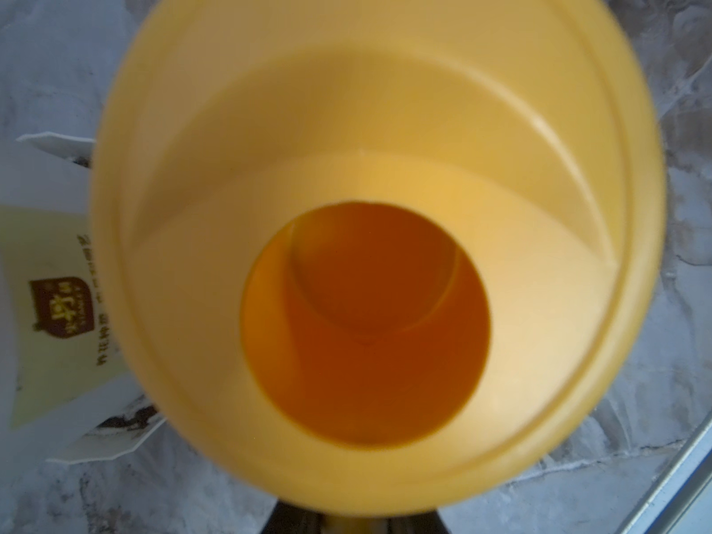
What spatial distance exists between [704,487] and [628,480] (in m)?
0.04

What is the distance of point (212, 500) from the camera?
0.576 ft

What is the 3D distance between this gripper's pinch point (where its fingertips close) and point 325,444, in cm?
5.2

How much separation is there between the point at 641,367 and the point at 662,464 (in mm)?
53

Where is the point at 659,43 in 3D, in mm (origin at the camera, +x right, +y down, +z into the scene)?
(153, -105, 154)

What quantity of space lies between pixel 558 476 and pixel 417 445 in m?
0.17

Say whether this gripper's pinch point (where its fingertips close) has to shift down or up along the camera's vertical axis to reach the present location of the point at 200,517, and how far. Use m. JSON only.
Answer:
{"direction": "down", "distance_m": 0.089}

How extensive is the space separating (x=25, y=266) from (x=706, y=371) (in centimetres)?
29.8

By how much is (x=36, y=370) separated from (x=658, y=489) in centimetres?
28.5

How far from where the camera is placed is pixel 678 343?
0.16m

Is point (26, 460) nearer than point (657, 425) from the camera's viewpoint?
Yes

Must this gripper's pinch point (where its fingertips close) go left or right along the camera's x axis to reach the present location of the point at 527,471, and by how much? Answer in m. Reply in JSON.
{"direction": "right", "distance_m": 0.097}

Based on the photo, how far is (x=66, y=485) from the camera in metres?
0.18

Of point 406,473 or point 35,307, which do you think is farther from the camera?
point 35,307

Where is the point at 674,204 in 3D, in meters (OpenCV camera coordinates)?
(0.166, -0.030, 0.156)

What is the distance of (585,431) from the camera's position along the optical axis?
16.2 centimetres

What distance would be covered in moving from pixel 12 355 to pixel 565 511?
0.25m

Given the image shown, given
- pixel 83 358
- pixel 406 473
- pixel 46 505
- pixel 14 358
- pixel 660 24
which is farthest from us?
pixel 46 505

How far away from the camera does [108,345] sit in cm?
11.0

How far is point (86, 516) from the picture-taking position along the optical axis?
181 millimetres

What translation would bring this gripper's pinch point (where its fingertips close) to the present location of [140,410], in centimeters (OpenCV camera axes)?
(-12.8, 2.6, 8.1)

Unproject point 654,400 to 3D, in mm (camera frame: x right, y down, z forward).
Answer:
(163, 68, 159)

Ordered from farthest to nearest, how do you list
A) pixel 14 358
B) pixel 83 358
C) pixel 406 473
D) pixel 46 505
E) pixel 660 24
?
pixel 46 505 → pixel 660 24 → pixel 83 358 → pixel 14 358 → pixel 406 473

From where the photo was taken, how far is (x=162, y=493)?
178mm

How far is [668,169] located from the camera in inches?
6.12

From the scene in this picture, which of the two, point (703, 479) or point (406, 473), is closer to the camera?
point (406, 473)

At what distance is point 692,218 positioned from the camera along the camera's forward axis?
0.510 feet
